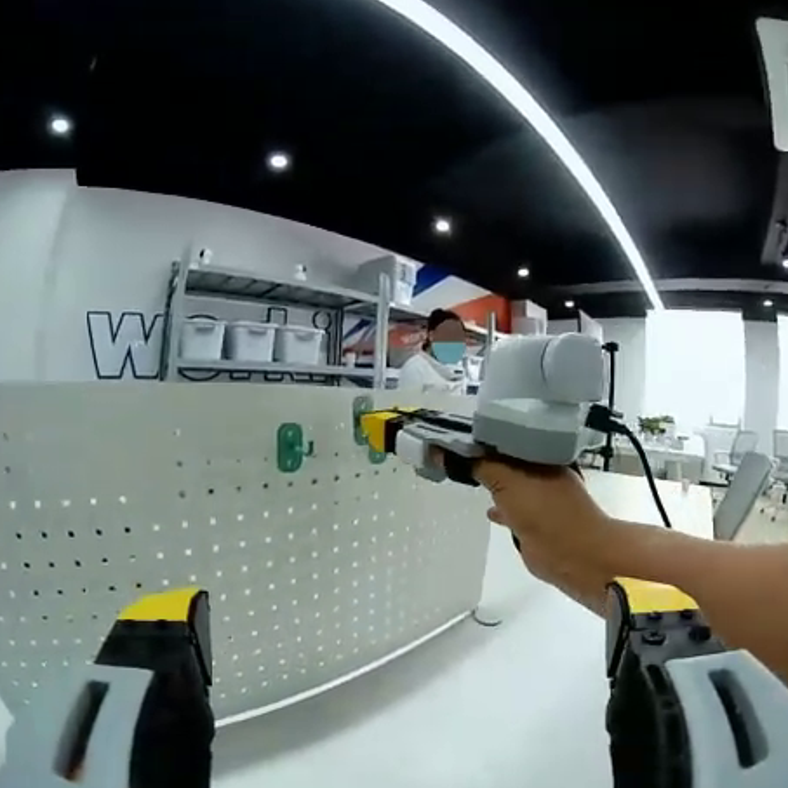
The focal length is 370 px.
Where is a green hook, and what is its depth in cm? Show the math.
Location: (293, 451)
Opposite edges: (295, 423), (295, 470)
Size in pixels = 470 - 423 = 47 px
Actual size ≈ 4.3 cm
Distance from the camera = focal length × actual size / size in pixels = 370 × 4.3 / 47 = 33.9 cm
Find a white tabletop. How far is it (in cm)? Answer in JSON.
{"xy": [446, 724], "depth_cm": 31.4}
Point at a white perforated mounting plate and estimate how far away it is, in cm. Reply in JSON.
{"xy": [98, 517], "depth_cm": 20.5}
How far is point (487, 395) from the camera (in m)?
0.215
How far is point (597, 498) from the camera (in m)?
1.276
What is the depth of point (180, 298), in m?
1.656
